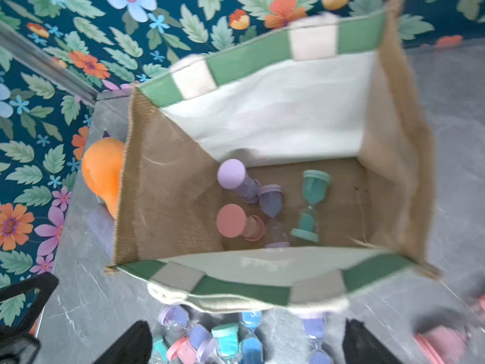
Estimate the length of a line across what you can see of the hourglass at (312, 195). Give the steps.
Physical span ≈ 10.0 cm
Endpoints: (304, 238), (318, 170)
Span in pixels = sqrt((318 - 304)^2 + (238 - 170)^2) = 69 px
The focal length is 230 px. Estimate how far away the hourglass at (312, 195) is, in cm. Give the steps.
Distance = focal length * physical span / span in pixels = 230 * 10.0 / 69 = 33.3 cm
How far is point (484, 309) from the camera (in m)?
0.283
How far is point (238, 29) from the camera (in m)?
0.400
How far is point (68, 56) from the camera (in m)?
0.559
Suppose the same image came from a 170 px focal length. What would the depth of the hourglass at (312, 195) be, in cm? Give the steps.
Distance = focal length * physical span / span in pixels = 170 * 10.0 / 69 = 24.6 cm
